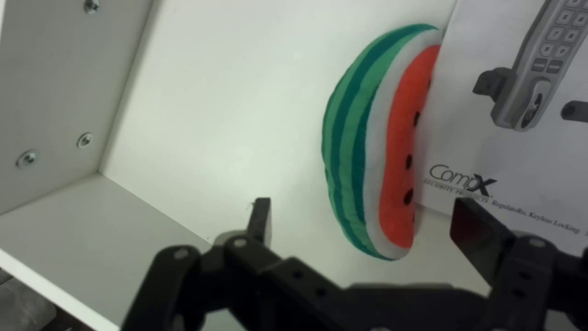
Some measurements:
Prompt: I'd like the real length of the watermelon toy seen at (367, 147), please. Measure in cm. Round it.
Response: 12 cm

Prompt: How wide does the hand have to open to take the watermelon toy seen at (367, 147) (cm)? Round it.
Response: 5 cm

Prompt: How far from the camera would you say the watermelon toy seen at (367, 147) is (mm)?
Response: 153 mm

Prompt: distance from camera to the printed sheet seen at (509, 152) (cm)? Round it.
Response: 19 cm

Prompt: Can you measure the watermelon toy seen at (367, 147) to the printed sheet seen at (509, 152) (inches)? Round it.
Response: 4 in

